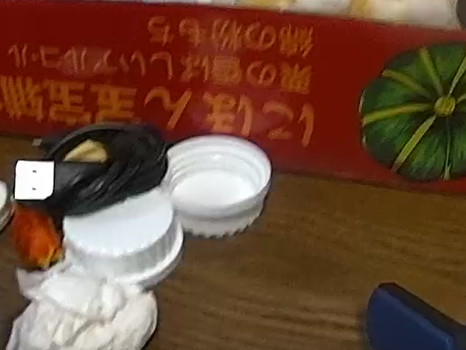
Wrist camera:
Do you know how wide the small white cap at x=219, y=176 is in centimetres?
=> I'd estimate 3.6 cm.
